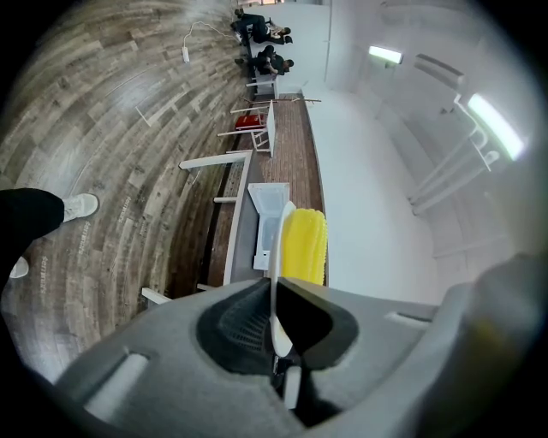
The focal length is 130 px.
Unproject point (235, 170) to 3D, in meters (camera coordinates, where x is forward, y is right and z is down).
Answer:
(1.928, -0.601, -0.743)

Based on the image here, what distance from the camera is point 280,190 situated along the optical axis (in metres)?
0.736

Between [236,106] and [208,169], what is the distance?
1667 millimetres

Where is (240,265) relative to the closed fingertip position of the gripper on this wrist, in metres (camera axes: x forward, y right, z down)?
(0.574, -0.197, 0.215)

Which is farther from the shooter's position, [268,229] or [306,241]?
[268,229]

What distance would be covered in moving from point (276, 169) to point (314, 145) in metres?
0.747

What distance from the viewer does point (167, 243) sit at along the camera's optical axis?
3.042ft

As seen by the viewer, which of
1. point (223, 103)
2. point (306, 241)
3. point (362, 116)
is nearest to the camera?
point (306, 241)

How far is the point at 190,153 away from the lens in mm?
1135

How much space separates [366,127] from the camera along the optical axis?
6.341 feet

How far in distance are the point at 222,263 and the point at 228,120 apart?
222.5cm

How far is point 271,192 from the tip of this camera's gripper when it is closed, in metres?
0.691

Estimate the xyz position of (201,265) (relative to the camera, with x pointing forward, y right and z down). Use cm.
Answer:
(139.2, -87.4, 58.2)

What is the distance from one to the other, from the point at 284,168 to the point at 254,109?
3.981 ft

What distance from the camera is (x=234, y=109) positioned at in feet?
6.322

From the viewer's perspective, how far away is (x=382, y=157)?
1627 mm

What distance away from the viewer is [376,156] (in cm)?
164.0

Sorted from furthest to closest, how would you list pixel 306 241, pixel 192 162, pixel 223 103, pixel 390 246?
pixel 223 103, pixel 390 246, pixel 192 162, pixel 306 241

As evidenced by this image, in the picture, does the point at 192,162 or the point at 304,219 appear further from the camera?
the point at 192,162

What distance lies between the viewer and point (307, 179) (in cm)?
173.4

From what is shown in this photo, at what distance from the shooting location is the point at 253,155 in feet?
2.919

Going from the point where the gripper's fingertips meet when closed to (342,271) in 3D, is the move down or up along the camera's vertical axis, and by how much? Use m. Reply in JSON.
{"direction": "down", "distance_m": 0.487}

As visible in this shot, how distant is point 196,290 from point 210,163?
1377 mm

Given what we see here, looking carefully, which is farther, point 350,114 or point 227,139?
point 350,114

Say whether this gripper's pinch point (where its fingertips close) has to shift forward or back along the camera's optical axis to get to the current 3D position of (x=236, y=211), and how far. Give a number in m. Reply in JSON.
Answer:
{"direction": "forward", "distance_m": 0.625}

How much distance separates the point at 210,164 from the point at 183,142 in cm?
43.7

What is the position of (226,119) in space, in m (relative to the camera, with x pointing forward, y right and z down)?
(1.743, -0.776, -1.612)
